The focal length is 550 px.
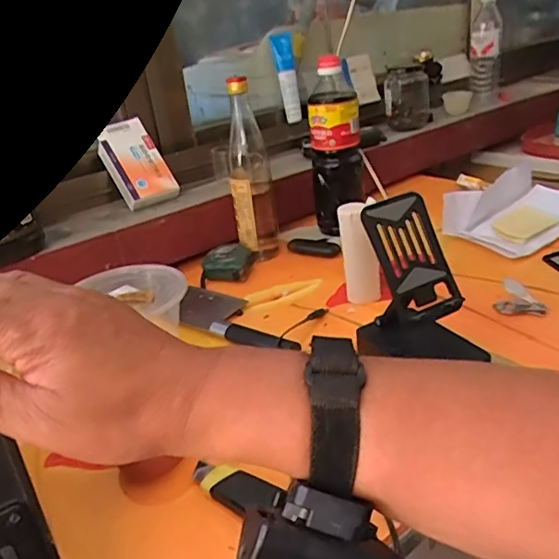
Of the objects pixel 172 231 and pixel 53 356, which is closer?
pixel 53 356

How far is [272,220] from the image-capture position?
2.765 feet

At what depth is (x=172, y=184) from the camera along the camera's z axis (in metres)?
0.819

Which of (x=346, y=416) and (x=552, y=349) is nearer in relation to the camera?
(x=346, y=416)

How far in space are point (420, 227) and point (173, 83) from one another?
528 mm

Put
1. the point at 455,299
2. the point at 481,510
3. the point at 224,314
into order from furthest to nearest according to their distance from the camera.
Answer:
the point at 224,314 → the point at 455,299 → the point at 481,510

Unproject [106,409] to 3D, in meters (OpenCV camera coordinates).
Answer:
(-0.073, 0.055, 0.234)

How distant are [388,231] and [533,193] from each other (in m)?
0.429

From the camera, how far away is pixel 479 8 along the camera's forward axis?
3.743 feet

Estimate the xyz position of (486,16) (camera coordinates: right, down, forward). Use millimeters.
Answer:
(421, -535, 1125)

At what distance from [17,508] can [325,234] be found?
2.274ft

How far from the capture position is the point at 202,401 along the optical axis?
24.6 cm

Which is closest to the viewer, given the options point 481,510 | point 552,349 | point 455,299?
point 481,510

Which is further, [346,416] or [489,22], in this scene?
[489,22]

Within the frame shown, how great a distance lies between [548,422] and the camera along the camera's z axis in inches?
8.93

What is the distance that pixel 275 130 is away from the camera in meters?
1.038

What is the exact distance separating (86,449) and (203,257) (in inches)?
22.96

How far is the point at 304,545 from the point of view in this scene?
0.767 feet

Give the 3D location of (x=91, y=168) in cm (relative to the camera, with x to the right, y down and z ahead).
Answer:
(-28.1, -16.6, 82.8)

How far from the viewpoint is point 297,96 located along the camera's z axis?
0.999 m

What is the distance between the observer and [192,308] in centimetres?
70.7

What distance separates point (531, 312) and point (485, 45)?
77.3 cm

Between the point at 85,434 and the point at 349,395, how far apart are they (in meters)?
0.114
